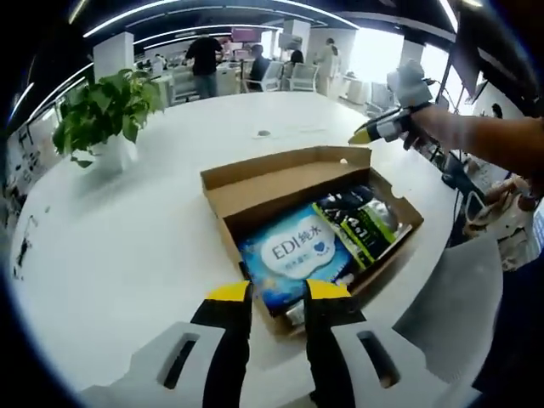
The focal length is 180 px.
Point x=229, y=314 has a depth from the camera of 72 millimeters.
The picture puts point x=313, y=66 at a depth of 2542 millimeters.
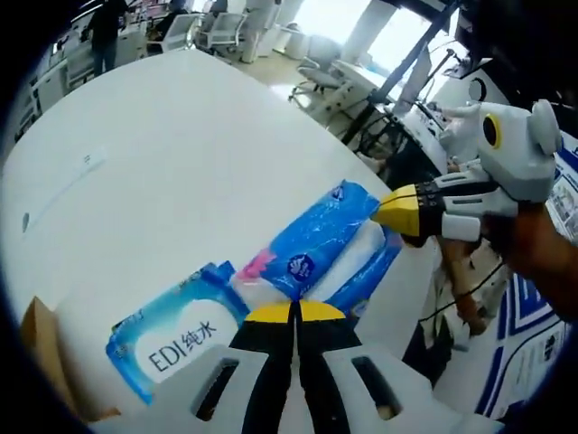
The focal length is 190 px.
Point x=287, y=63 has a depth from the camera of 2921 millimeters.
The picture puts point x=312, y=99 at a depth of 2138 millimeters.
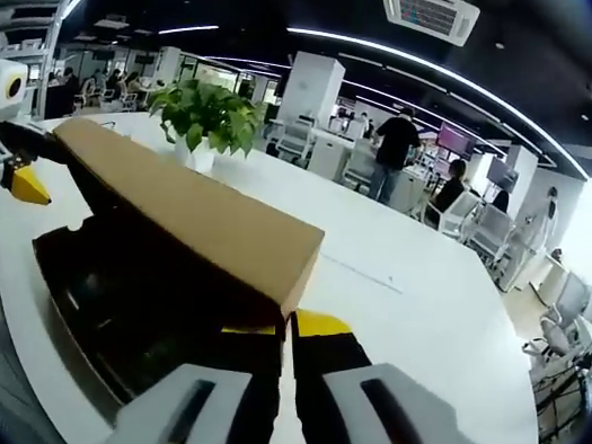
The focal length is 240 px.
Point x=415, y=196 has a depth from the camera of 2809 millimeters.
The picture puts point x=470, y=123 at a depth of 4595 millimeters.
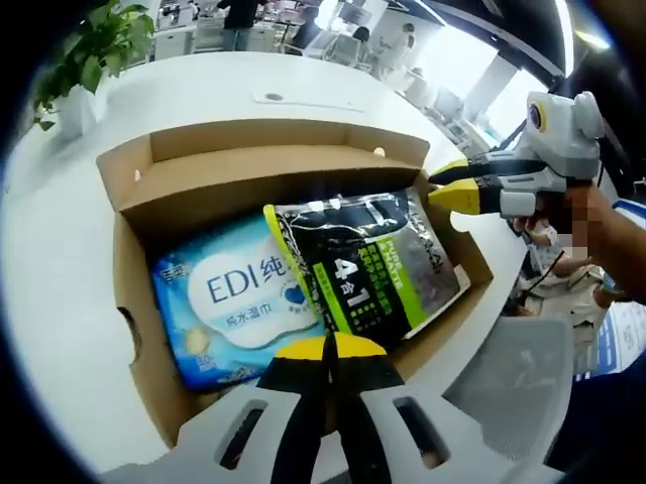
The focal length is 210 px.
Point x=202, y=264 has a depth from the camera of 134 millimeters.
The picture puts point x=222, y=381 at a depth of 109 millimeters.
